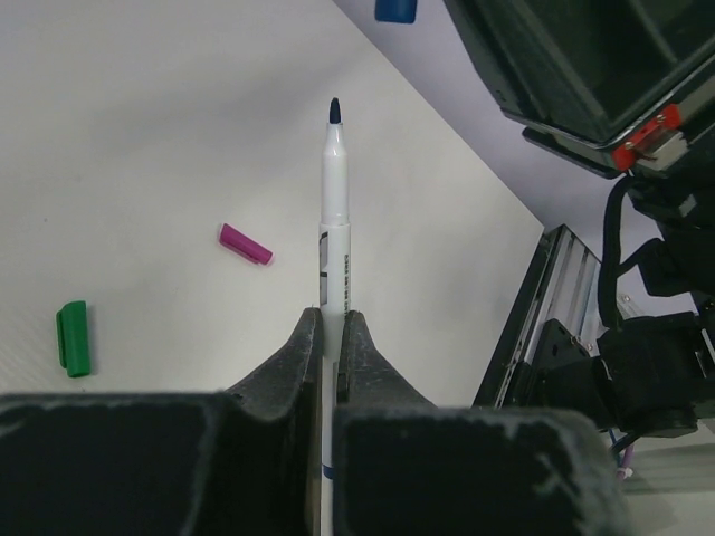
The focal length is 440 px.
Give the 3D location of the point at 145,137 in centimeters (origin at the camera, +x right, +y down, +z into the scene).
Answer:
(-15.8, -10.0, 32.7)

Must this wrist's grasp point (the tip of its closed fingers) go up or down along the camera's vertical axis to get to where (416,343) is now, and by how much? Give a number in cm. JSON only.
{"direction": "down", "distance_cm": 4.4}

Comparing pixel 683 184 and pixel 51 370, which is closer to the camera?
pixel 683 184

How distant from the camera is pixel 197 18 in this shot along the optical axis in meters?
0.416

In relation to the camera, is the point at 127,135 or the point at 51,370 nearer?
the point at 51,370

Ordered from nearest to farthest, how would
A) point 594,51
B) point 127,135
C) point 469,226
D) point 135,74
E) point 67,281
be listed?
point 594,51
point 67,281
point 127,135
point 135,74
point 469,226

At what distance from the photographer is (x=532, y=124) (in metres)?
0.145

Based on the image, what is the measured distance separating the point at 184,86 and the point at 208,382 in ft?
0.829

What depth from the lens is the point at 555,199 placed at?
2.025ft

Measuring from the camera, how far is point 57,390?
0.229 meters

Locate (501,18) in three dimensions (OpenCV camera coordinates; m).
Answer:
(0.037, -0.064, 0.110)

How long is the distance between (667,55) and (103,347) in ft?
0.925

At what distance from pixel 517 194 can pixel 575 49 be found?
56.2 cm

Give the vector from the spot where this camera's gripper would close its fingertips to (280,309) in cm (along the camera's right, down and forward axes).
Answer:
(-5.7, 1.0, 17.3)

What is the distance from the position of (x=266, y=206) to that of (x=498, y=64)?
0.259 meters

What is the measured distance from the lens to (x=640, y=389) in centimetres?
32.7

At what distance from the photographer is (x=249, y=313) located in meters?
0.308

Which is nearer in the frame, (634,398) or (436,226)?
(634,398)

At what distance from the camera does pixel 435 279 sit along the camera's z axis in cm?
43.0

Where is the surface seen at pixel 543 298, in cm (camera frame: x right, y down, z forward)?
(22.2, 3.3, 51.7)

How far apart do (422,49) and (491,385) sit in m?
0.442

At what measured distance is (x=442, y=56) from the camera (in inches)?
22.68

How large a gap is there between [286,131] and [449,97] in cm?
29.2

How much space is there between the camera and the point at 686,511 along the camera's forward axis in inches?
32.88

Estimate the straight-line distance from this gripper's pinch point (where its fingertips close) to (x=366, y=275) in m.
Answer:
0.235

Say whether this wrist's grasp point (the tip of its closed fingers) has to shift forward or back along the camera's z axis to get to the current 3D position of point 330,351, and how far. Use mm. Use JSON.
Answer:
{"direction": "back", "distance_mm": 42}

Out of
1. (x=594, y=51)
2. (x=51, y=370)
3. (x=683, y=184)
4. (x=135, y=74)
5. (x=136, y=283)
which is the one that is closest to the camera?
(x=594, y=51)
